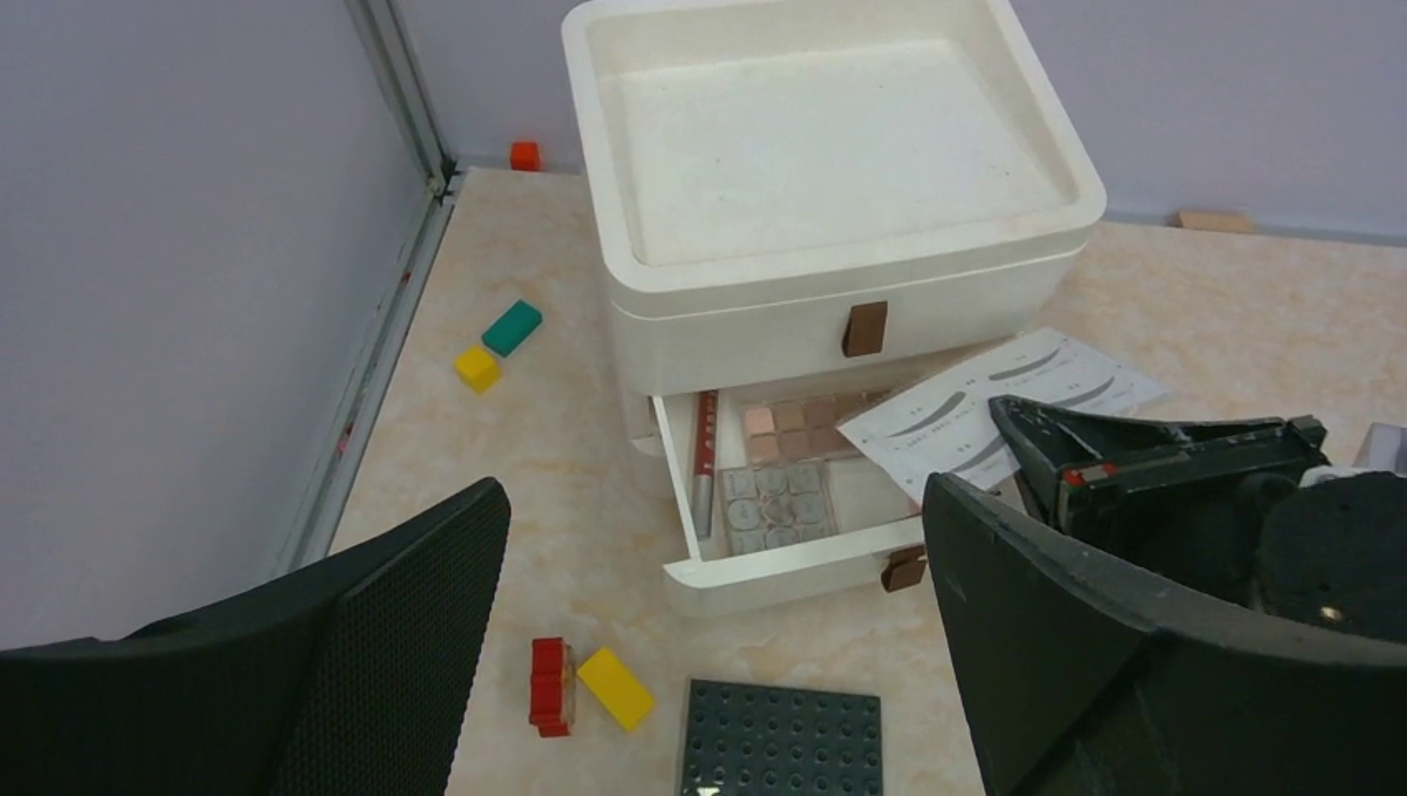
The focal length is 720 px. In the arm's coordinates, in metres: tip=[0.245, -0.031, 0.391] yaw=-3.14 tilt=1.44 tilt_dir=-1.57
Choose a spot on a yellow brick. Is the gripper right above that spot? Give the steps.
Yellow brick: pixel (603, 672)
Spot straight below the gripper: (690, 738)
Error right in the picture: about -0.059 m
Error up in the picture: about 0.037 m
Picture right, in the arm's axes = (cos(yaw), sin(yaw)) = (cos(-3.14), sin(-3.14)) = (-1.000, -0.002)
Picture up, in the arm's axes = (-sin(yaw), cos(yaw)) = (0.002, -1.000)
Move = error right * picture right + error up * picture up = -0.059 * (-1.000, -0.002) + 0.037 * (0.002, -1.000) = (0.059, -0.037) m
Goal = tip + move = (0.245, -0.031) + (0.059, -0.037) = (0.304, -0.068) m
Distance to move = sqrt(0.059^2 + (-0.037)^2) = 0.070 m
Lined up (within 0.02 m)? 0.070 >= 0.02, so no
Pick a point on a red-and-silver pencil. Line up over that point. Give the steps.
Red-and-silver pencil: pixel (705, 431)
Spot straight below the gripper: (690, 738)
Error right in the picture: about 0.004 m
Error up in the picture: about 0.172 m
Picture right, in the arm's axes = (cos(yaw), sin(yaw)) = (cos(-3.14), sin(-3.14)) = (-1.000, -0.002)
Picture up, in the arm's axes = (-sin(yaw), cos(yaw)) = (0.002, -1.000)
Move = error right * picture right + error up * picture up = 0.004 * (-1.000, -0.002) + 0.172 * (0.002, -1.000) = (-0.004, -0.172) m
Goal = tip + move = (0.245, -0.031) + (-0.004, -0.172) = (0.241, -0.203) m
Distance to move = sqrt((-0.004)^2 + (-0.172)^2) = 0.172 m
Lined up before the move (within 0.02 m)? 0.172 >= 0.02, so no
